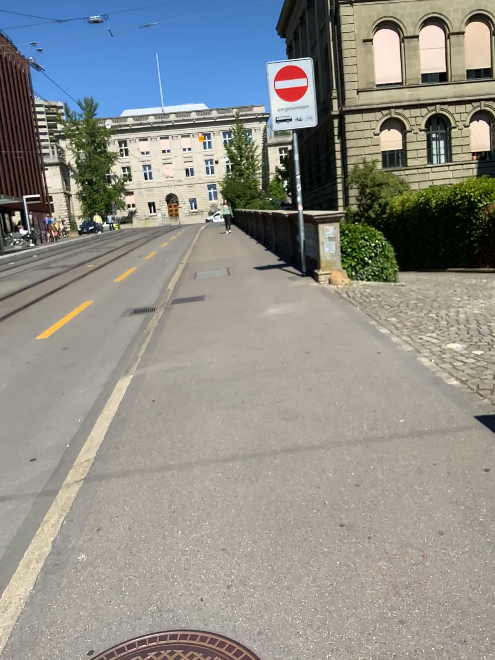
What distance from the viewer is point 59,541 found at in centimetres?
249

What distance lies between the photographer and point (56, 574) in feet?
7.38

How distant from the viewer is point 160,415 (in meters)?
3.80

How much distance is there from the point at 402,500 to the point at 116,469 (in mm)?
1553

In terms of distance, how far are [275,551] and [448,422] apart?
59.6 inches

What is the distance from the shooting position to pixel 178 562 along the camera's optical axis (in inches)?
87.6

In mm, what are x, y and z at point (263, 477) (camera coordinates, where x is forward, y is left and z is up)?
(2807, -74, -756)

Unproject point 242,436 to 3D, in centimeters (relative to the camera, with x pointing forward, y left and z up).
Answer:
(333, 4, -65)

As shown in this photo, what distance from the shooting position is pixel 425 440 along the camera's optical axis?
304 centimetres

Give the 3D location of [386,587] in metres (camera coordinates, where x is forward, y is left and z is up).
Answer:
(1.94, -0.48, -0.91)

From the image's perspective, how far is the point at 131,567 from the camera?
2229 millimetres

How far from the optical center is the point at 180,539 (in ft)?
7.79

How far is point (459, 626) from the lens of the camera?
1.75 metres

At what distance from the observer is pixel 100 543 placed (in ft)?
7.91

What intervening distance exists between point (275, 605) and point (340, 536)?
0.45 meters

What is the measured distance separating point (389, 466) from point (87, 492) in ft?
5.09
